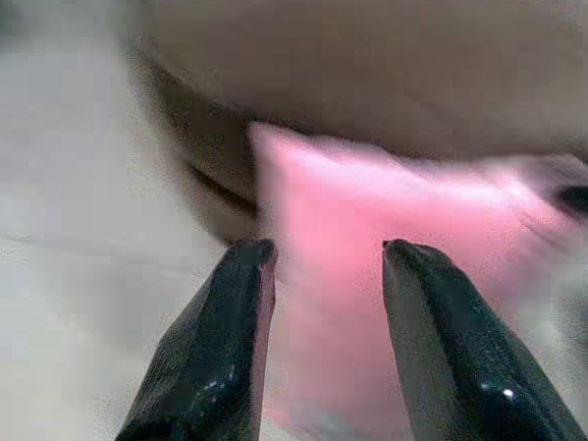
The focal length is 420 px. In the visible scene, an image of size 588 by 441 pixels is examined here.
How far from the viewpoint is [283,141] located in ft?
1.310

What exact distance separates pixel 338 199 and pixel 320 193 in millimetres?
18

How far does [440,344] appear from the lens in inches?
2.59

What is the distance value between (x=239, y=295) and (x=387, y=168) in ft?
0.899

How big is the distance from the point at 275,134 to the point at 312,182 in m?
0.095

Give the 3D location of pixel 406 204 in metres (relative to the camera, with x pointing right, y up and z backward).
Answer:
(0.085, 0.012, -0.315)

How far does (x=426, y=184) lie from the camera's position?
0.314m

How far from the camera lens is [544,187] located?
32.4 centimetres

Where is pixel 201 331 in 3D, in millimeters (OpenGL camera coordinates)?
(-14, -17, -64)

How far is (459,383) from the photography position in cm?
6.0

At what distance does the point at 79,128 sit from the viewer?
0.853 m

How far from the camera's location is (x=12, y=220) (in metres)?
0.798

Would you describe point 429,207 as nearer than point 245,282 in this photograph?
No

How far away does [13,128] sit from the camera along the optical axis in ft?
2.798

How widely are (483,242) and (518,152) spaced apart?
99 mm

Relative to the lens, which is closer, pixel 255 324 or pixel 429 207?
pixel 255 324

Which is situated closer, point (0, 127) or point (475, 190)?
point (475, 190)
